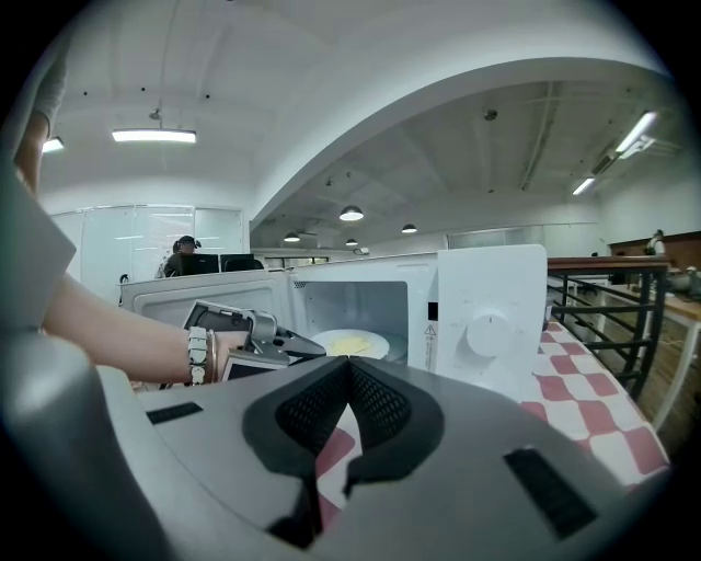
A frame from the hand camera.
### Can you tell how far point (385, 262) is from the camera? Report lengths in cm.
21.8 centimeters

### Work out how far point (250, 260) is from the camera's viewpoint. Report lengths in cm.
126.1 centimeters

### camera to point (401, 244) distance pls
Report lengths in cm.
575.2 centimeters

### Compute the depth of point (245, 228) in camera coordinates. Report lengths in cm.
281.9 centimeters

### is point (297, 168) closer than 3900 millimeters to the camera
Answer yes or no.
yes

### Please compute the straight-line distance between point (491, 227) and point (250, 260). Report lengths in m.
5.654 meters

